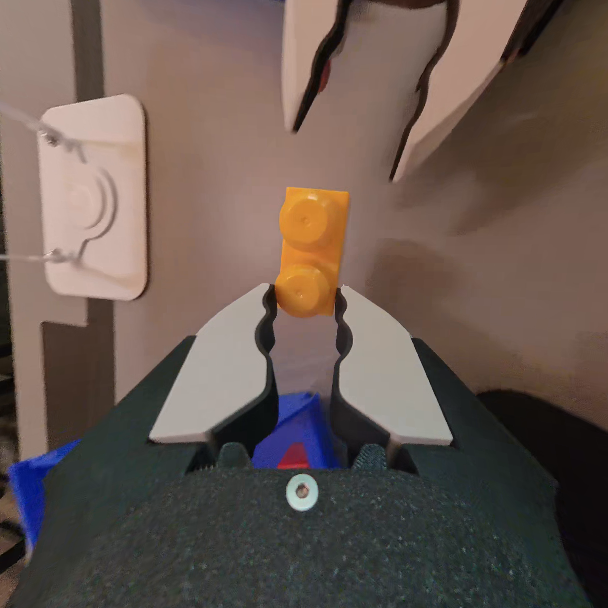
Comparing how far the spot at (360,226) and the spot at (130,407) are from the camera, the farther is the spot at (360,226).
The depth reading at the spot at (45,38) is 13.1 inches.
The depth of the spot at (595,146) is 7.4 inches.
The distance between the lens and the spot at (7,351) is 56.9 inches.
